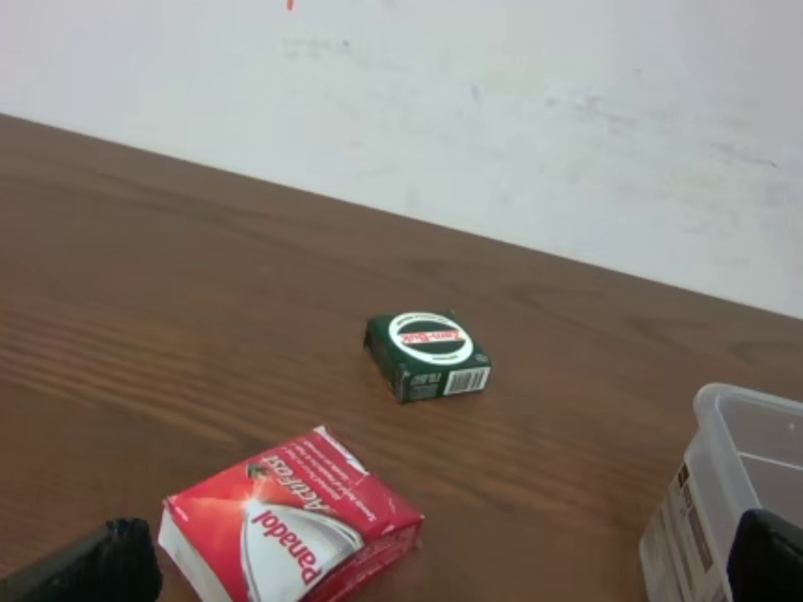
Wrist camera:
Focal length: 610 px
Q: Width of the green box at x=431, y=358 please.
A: Around 0.066 meters
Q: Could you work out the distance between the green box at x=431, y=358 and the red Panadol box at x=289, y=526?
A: Around 0.158 meters
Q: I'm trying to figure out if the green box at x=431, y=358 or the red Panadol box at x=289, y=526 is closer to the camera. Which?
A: The red Panadol box
